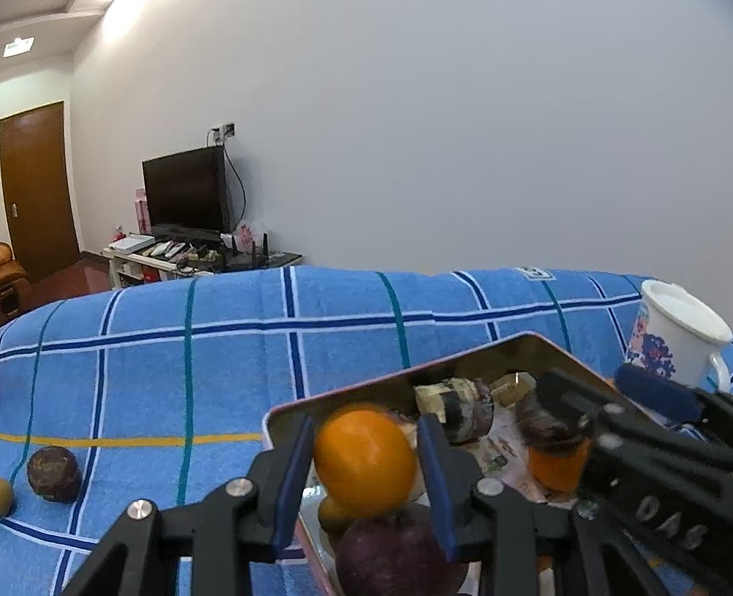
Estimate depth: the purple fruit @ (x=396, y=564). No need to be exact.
About 88 mm

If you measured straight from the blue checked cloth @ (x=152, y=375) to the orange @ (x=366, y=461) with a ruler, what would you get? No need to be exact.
About 193 mm

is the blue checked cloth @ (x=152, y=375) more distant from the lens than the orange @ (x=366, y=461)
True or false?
True

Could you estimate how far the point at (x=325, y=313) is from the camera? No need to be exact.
About 248 mm

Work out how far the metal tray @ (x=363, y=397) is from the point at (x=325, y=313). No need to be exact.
About 86 mm

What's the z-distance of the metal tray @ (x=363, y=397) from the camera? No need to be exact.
About 180 mm

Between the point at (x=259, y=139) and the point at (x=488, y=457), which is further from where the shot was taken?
The point at (x=259, y=139)

